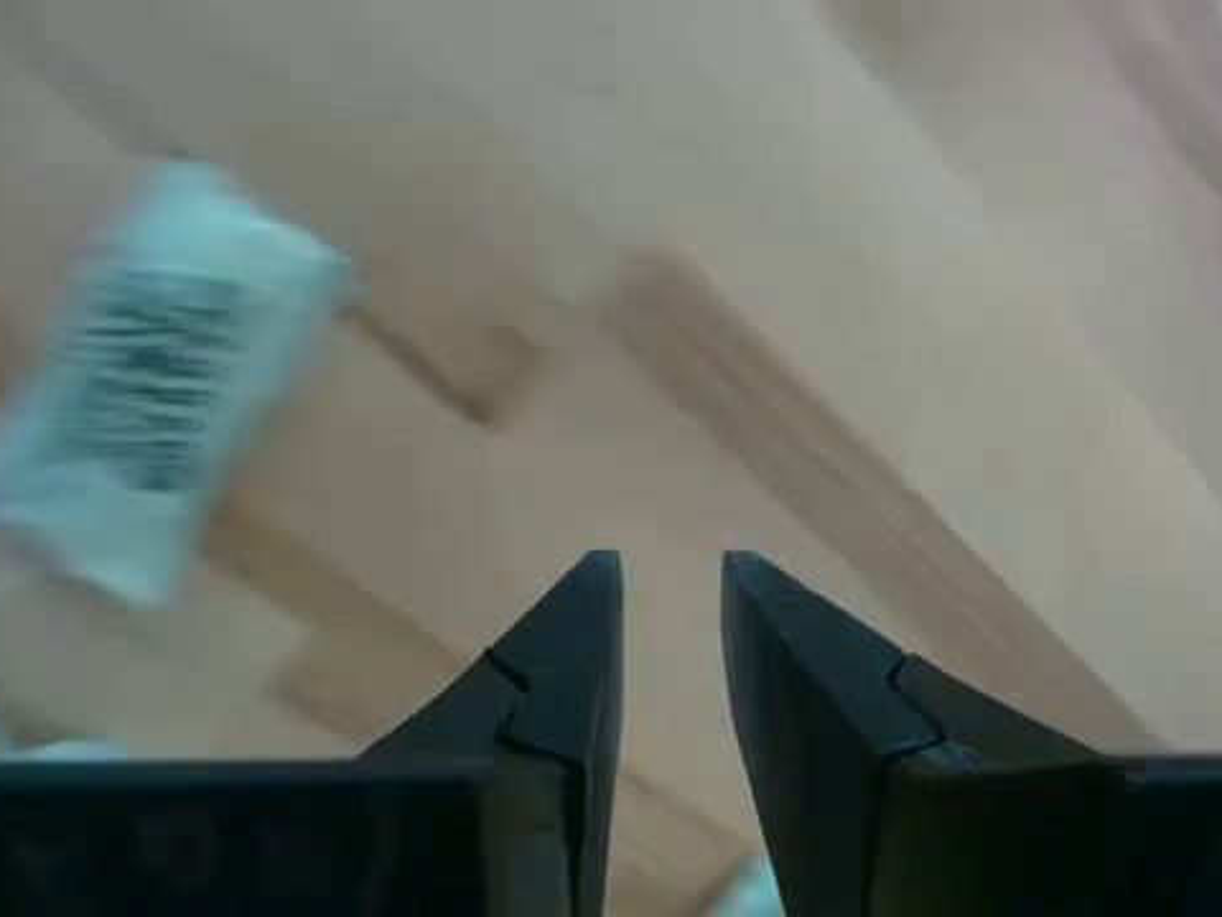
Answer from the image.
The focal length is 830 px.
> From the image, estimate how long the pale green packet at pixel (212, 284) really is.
63 millimetres.
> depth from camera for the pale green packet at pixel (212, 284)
122 millimetres.
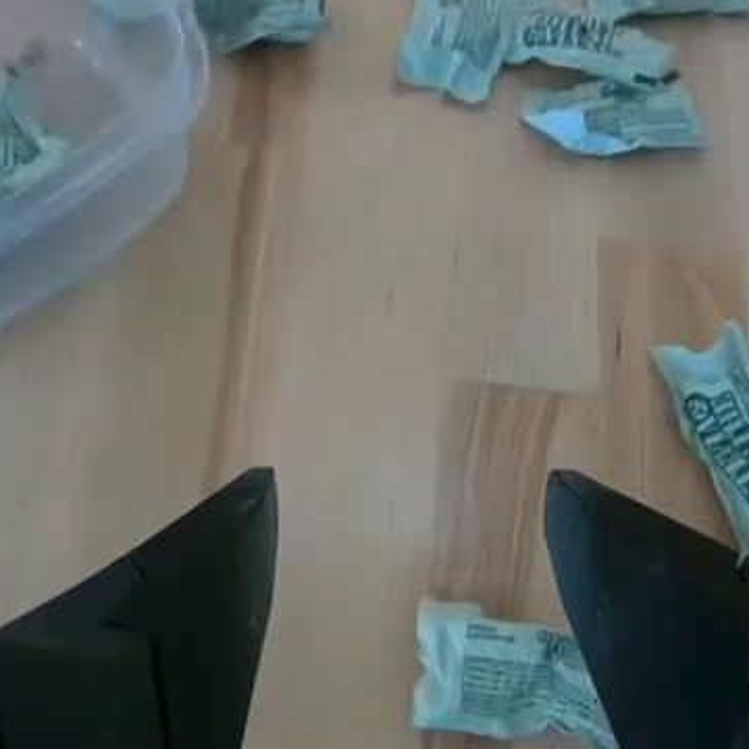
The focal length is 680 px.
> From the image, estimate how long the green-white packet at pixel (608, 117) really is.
54 millimetres.
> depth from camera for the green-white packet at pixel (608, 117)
198 millimetres.
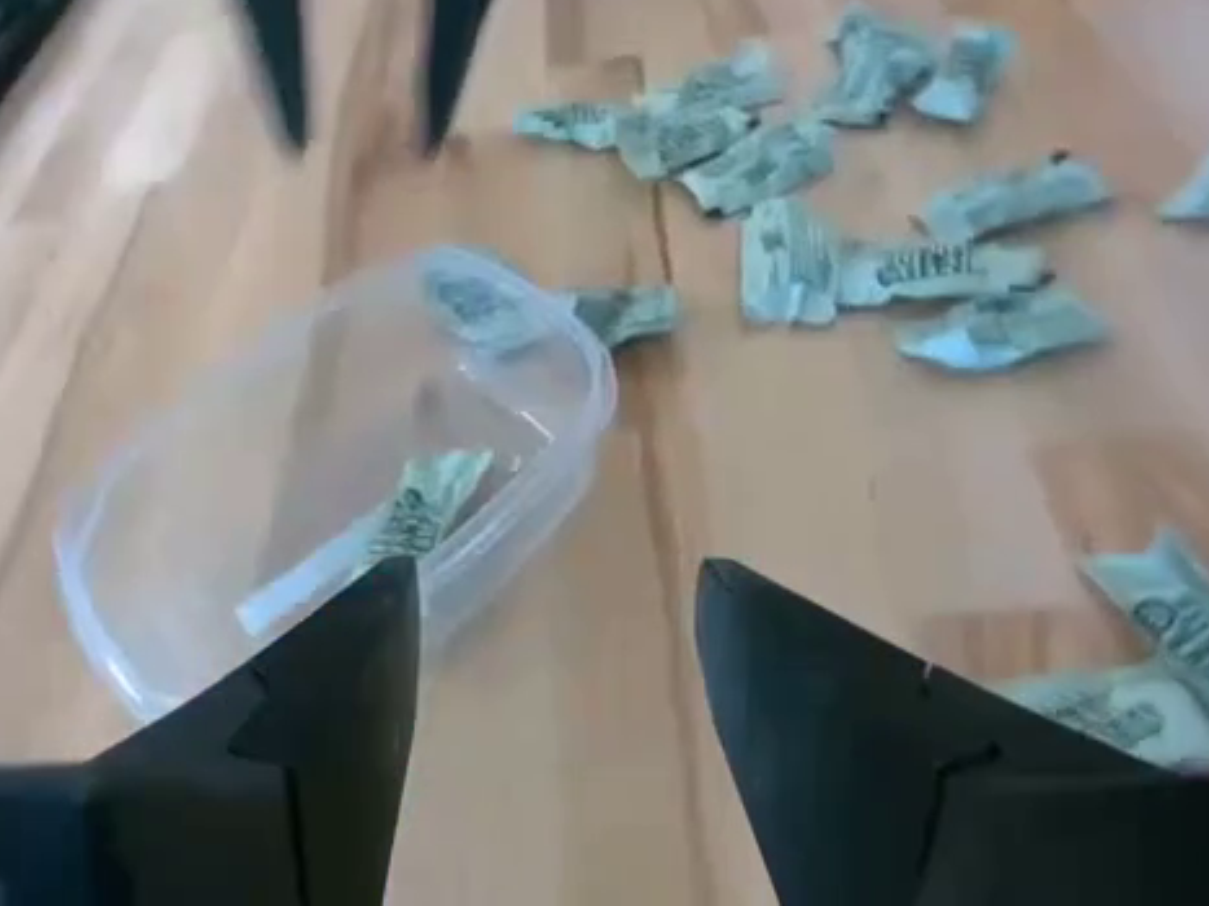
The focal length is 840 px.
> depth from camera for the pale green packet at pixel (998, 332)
242 millimetres.
